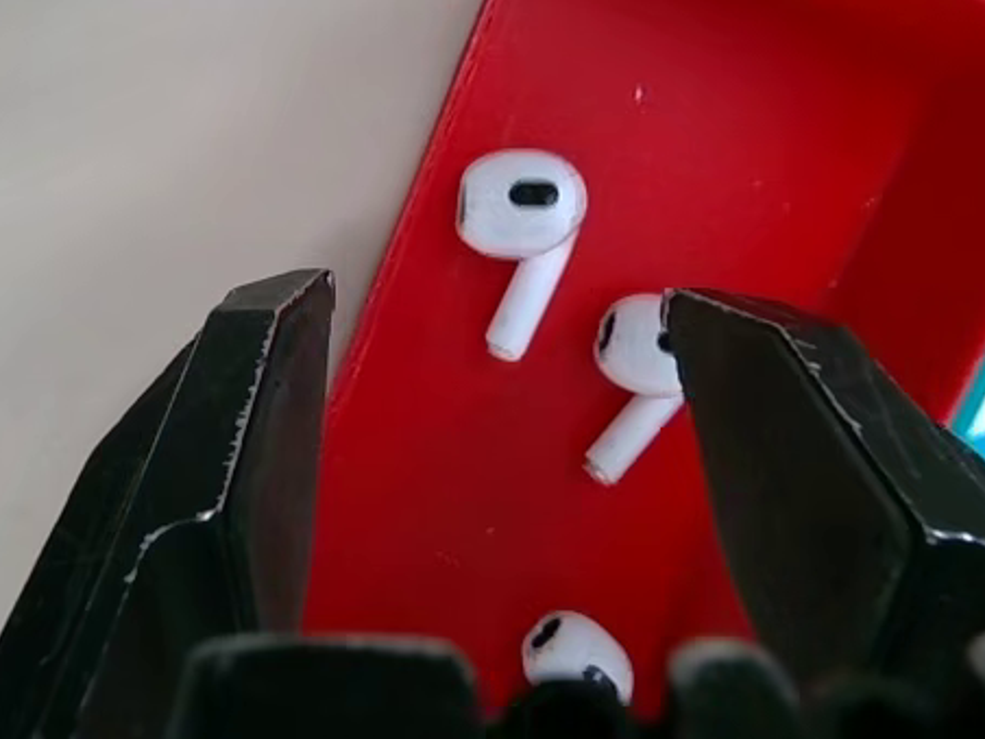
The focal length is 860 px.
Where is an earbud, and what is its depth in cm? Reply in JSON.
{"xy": [521, 210], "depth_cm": 11.4}
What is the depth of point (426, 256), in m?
0.124
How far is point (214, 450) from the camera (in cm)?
6.5
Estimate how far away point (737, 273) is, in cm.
13.2
